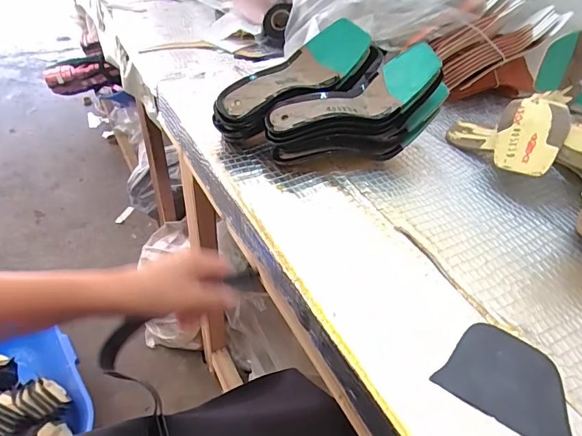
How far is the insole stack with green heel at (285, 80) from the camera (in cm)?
59.0
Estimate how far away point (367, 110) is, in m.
0.51
